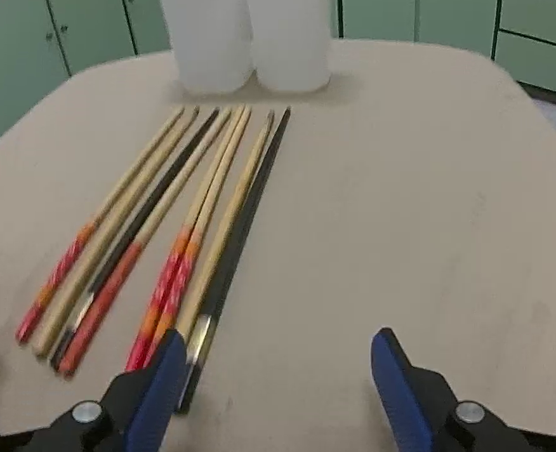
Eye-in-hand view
Q1. Point (408, 8) — depth?
A1. 150.1 cm from the camera.

Q2. Please report the distance between the lens and point (351, 442).
A2. Roughly 12.0 cm.

Q3. How much distance separates the camera from point (134, 90)?
A3. Maybe 39.0 cm.

